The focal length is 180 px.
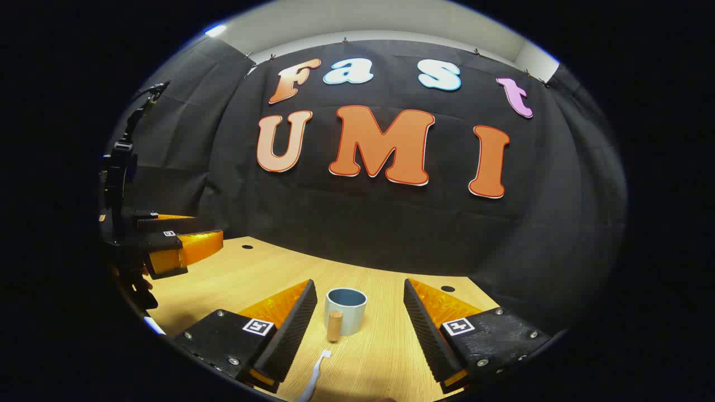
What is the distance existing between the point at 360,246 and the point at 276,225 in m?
0.409

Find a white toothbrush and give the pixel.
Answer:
(314,377)

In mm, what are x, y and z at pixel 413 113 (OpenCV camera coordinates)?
(190, -371, 525)

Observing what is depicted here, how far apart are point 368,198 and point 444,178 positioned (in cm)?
27.9

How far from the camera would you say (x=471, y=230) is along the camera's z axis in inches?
22.34

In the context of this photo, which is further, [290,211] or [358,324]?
[290,211]

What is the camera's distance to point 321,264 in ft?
2.131

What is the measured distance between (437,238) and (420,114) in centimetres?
51.2

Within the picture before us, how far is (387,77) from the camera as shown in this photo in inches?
20.44

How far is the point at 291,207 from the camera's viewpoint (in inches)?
28.94

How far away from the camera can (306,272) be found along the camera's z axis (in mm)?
554

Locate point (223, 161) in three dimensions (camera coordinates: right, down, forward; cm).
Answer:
(-65.2, -24.7, 65.3)

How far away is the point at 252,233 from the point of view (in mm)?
810

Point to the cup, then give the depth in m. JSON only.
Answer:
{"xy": [346, 310], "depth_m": 0.247}

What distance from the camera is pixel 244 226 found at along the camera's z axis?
75.8 cm

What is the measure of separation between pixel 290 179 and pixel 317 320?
1.996 ft

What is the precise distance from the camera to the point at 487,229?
0.547 metres

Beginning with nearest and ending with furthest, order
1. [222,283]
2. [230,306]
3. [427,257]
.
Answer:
[230,306] → [222,283] → [427,257]

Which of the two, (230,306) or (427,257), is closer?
(230,306)
